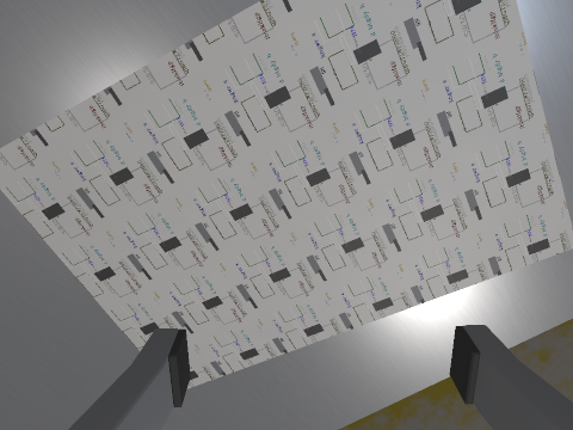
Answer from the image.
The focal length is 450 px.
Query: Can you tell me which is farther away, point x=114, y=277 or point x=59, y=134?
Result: point x=114, y=277
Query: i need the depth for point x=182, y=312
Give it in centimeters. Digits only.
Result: 30.8
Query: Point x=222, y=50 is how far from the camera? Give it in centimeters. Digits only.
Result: 23.0
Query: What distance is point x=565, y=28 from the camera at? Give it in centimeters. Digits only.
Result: 22.2
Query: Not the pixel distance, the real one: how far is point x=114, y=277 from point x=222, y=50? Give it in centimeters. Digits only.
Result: 16.3
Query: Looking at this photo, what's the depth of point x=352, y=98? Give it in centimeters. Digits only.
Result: 24.0
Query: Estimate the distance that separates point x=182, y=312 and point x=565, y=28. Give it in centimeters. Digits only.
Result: 27.7
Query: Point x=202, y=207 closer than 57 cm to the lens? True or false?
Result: True.
